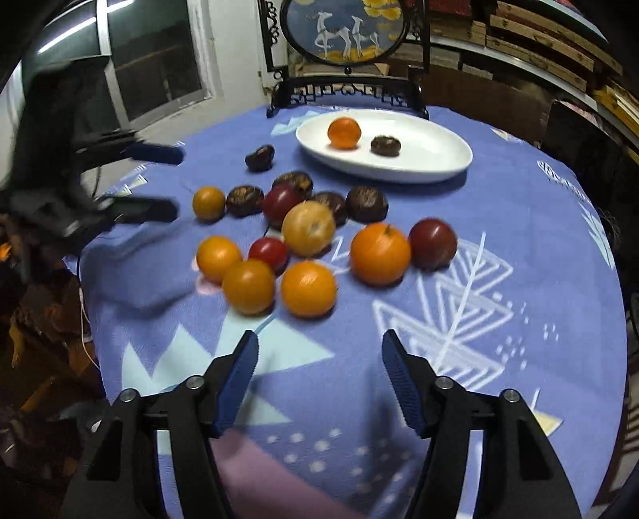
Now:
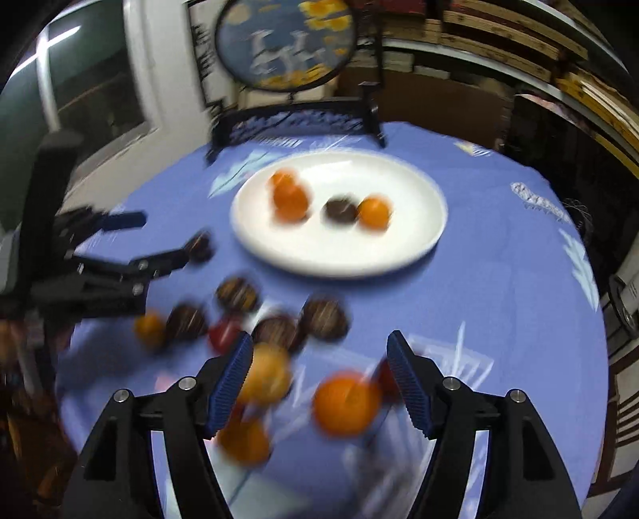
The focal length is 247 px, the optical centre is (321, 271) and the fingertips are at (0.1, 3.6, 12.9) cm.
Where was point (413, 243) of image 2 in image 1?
[444, 167]
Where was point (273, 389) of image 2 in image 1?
[317, 234]
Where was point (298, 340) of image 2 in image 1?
[342, 212]
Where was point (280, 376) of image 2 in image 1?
[325, 223]
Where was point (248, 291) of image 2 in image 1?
[303, 180]
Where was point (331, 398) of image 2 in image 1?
[369, 232]
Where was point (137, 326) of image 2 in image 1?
[196, 197]
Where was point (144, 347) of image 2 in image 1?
[200, 217]
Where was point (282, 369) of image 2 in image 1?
[328, 217]
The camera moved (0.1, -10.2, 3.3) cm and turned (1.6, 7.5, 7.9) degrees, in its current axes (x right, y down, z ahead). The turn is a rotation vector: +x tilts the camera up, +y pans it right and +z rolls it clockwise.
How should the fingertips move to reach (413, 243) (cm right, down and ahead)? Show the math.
Match in image 1: (444, 167)
Lens distortion: too large to triangulate
Depth by eye ≈ 24.8 cm
Right of the camera ≈ 9.8 cm
Down from the camera ≈ -3.0 cm
From the fingertips = (right, down, depth) − fingertips = (9.8, -3.0, 24.8) − (0.1, 3.6, 12.9) = (9.7, -6.6, 11.9) cm
Would closing now pinch that exact spot? no
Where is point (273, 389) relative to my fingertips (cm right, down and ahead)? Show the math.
Match in image 1: (317, 234)
Lens distortion: too large to triangulate
Depth by eye ≈ 15.1 cm
Right of the camera ≈ -3.2 cm
Down from the camera ≈ 7.9 cm
From the fingertips = (right, down, depth) − fingertips = (-3.2, 7.9, 15.1) − (0.1, 3.6, 12.9) = (-3.3, 4.3, 2.2) cm
Would closing now pinch that exact spot? no
